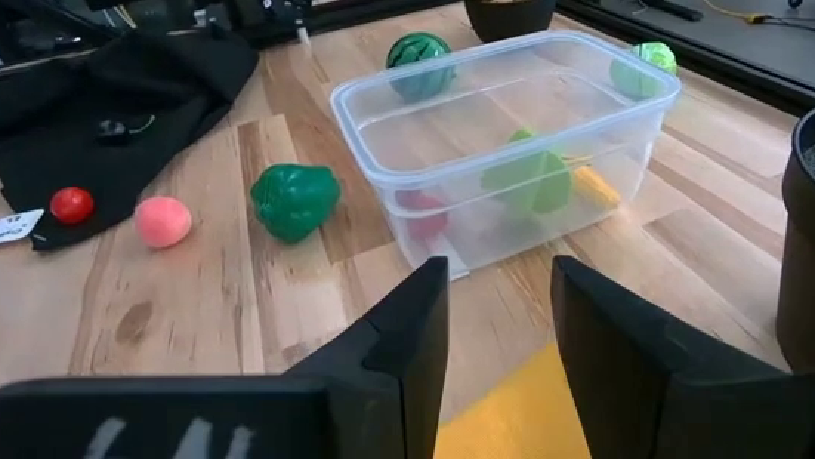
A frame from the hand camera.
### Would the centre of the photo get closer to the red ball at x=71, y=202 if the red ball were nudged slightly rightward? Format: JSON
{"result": "yes"}

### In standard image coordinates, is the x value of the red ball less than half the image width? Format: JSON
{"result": "yes"}

